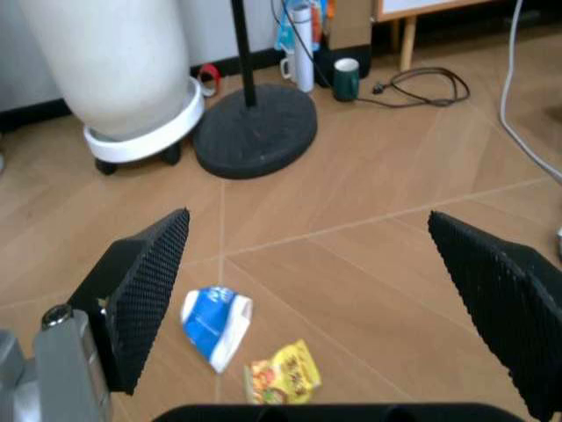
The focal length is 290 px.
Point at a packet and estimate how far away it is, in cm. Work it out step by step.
Pixel: (213, 324)
Edge pixels: (182, 309), (241, 339)
Apparent size = √((241 - 182)² + (339 - 309)²) = 66 px
Real size ≈ 11.3 cm
Depth = focal length · real size / apparent size = 290 · 11.3 / 66 = 49.7 cm
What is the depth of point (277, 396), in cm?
44.0
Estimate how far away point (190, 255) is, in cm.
65.2
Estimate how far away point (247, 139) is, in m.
0.82
